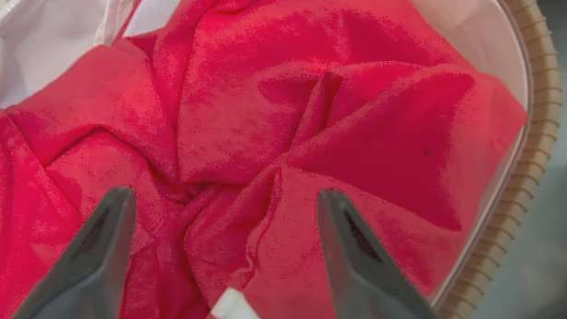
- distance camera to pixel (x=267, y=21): 7.3 in
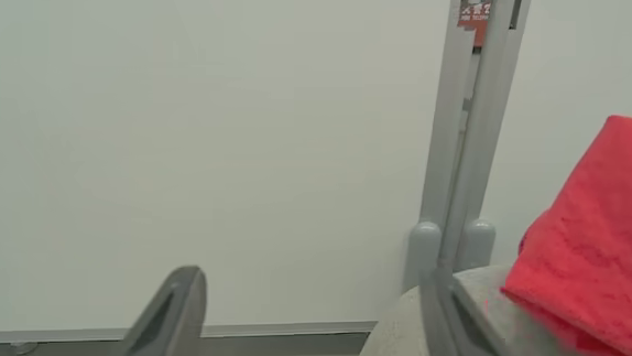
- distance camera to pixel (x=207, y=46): 21.6 in
